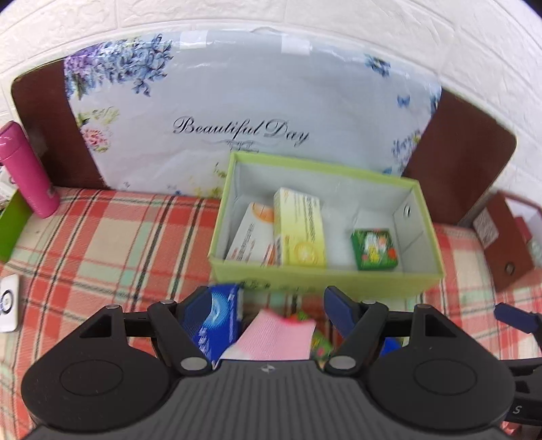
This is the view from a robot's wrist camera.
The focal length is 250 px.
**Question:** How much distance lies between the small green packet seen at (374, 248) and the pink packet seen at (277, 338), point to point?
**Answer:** about 7.7 in

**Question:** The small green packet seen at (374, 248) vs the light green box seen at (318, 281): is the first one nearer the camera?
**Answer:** no

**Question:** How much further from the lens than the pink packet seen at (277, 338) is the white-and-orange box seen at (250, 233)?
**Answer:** about 4.0 in

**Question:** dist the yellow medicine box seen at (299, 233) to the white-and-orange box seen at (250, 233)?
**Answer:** about 2.6 in

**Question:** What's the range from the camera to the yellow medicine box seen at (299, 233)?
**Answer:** about 12.8 in

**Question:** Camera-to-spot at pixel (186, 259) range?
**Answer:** about 12.9 in

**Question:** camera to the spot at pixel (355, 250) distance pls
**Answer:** about 13.8 in

